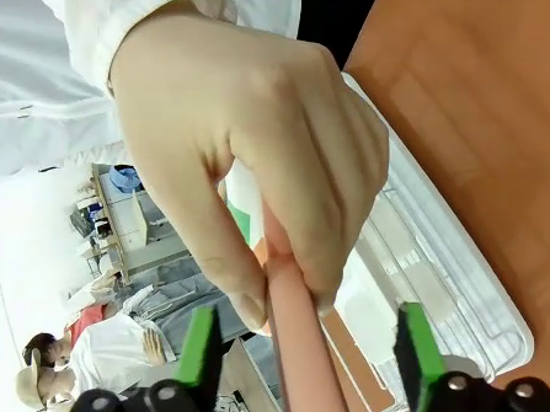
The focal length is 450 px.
Nearer to camera: the spot at (495,4), or the spot at (443,309)? the spot at (495,4)
The spot at (367,231) is how far from the spot at (496,330)? 174 mm
The spot at (81,262) or the spot at (367,231): which one is nearer the camera? the spot at (367,231)
does the spot at (496,330) sit closer to the lens than the spot at (153,158) does
(yes/no) no
Depth of the spot at (345,309) from the viewer? 431 mm
Measure the spot at (495,4) to the spot at (81,262), straight line. 4370 mm
